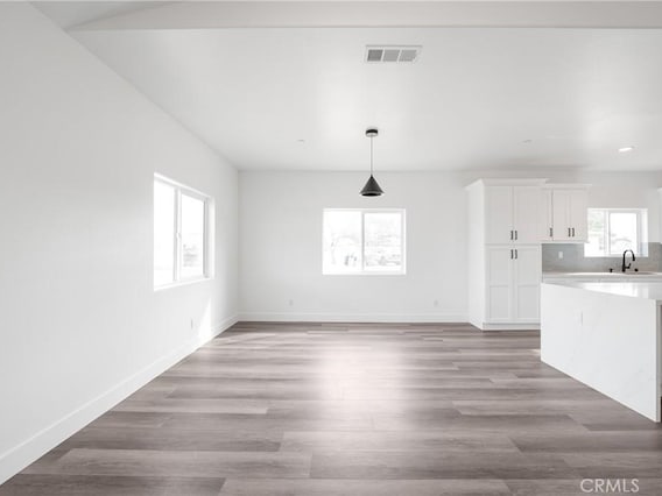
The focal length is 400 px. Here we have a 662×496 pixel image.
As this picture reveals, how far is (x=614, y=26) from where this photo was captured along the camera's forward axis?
2.47 metres

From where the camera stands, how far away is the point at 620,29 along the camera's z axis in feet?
8.22

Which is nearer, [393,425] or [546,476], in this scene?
[546,476]

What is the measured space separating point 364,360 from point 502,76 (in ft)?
10.1

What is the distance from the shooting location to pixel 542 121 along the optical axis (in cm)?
431

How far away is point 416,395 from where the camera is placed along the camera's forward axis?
10.9ft

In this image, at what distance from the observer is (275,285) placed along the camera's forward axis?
6900mm

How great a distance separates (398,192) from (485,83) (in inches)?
142

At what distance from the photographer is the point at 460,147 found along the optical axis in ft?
17.5

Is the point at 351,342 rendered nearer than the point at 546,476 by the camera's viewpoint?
No

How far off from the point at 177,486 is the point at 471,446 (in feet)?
5.55

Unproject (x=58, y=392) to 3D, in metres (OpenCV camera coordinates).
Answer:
(-1.70, 0.91, 2.53)

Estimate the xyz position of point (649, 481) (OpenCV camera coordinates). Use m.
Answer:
(1.67, 1.22, 2.04)

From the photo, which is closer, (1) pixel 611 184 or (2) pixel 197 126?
(2) pixel 197 126

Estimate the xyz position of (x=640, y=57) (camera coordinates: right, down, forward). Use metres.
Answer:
(2.27, -1.40, 2.87)

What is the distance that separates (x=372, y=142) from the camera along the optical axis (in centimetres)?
513

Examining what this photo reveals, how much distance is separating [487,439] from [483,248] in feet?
13.5

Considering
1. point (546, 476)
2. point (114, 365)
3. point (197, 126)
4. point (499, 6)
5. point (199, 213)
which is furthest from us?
point (199, 213)

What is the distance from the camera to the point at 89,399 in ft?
9.30

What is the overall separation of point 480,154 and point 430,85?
270 cm

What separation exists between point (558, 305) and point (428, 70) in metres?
2.68

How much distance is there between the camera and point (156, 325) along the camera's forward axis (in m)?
3.91

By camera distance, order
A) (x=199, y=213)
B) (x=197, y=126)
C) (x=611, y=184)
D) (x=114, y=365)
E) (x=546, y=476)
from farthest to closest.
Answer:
(x=611, y=184) → (x=199, y=213) → (x=197, y=126) → (x=114, y=365) → (x=546, y=476)
